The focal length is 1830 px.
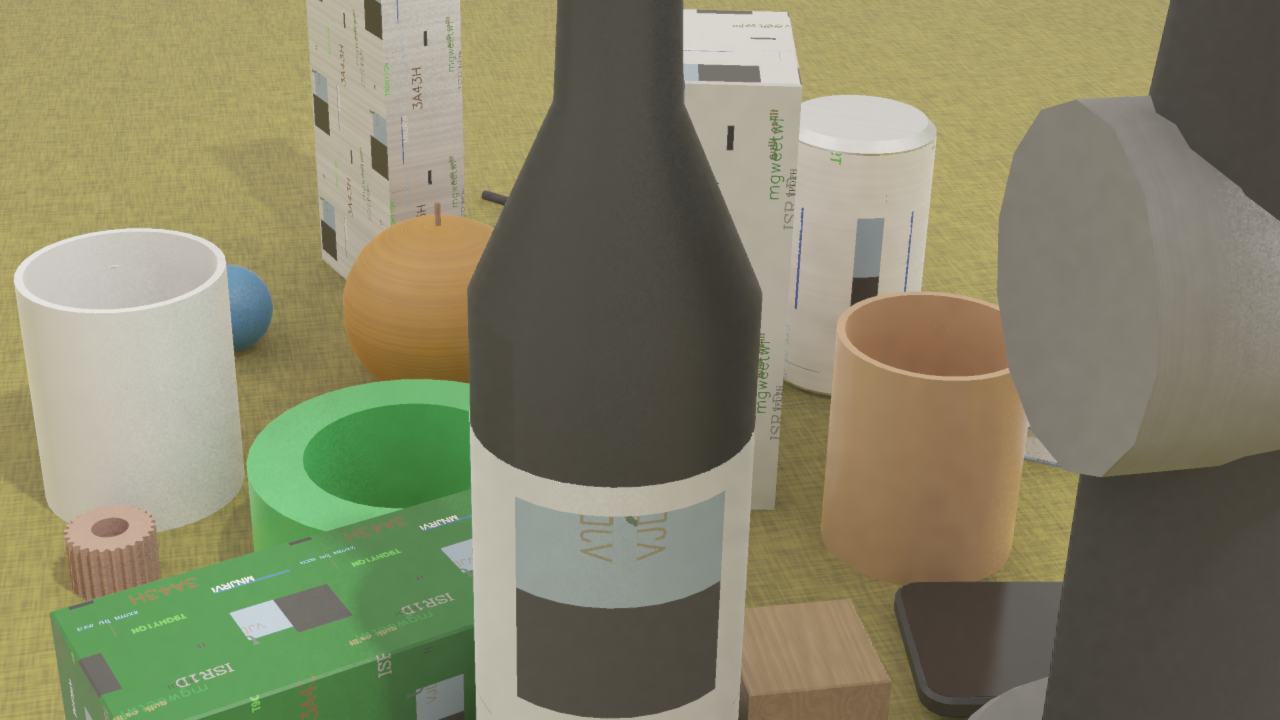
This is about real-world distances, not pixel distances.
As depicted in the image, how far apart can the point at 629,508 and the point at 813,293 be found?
1.144 feet

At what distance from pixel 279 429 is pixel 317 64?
0.852 feet

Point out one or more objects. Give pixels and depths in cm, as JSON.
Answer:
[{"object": "cube", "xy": [810, 665], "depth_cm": 56.5}]

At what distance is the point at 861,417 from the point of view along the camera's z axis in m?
0.67

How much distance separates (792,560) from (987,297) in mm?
266

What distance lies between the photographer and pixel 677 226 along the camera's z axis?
439 mm

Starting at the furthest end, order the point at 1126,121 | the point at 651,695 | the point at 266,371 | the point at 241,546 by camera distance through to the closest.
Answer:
the point at 266,371 → the point at 241,546 → the point at 651,695 → the point at 1126,121

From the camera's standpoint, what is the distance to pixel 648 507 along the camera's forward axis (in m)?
0.46

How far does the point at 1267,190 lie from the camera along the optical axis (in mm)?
408

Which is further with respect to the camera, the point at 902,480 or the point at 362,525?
the point at 902,480

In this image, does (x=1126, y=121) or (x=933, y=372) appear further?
(x=933, y=372)

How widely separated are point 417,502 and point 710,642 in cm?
25.7

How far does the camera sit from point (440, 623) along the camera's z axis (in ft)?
1.79

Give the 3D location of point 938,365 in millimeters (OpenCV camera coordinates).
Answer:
(117, 2, 719)

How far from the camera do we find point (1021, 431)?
0.67 metres

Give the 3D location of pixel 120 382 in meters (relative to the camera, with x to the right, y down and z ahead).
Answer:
(-0.191, 0.008, 0.674)

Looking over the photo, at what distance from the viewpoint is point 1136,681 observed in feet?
1.57

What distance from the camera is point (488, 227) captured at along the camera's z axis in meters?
0.79
